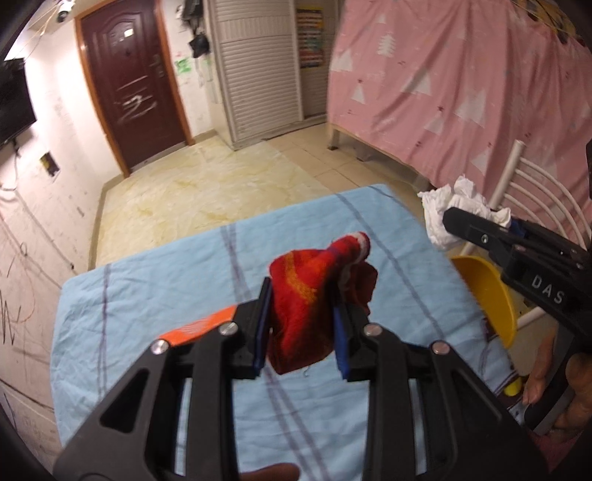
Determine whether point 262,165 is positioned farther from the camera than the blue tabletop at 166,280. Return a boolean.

True

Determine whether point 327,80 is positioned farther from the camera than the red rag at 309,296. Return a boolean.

True

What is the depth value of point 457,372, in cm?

4.9

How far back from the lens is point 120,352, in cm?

18.1

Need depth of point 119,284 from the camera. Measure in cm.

24.0

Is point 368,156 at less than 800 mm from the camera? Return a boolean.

False

